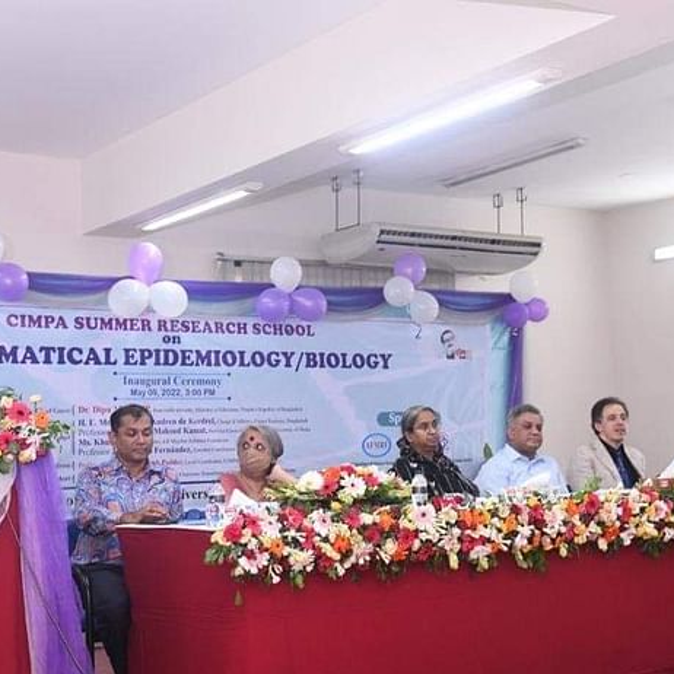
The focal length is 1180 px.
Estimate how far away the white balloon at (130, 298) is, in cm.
724.2
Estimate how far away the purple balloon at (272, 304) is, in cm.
789.8
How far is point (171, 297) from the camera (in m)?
7.367
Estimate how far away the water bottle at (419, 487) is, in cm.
464.1
